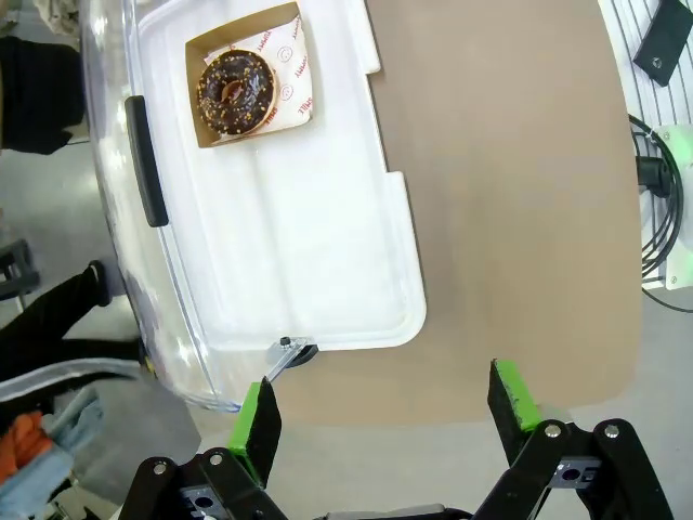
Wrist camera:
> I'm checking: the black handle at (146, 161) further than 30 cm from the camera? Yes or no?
no
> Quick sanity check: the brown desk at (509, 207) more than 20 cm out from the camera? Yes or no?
yes
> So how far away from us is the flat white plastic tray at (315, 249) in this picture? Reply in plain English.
I'd say 42.5 cm.
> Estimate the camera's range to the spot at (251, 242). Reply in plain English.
It's roughly 44.7 cm from the lens.
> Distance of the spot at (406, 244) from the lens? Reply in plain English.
Maybe 38.0 cm.
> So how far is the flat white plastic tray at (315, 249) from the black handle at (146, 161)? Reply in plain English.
Roughly 22.2 cm.
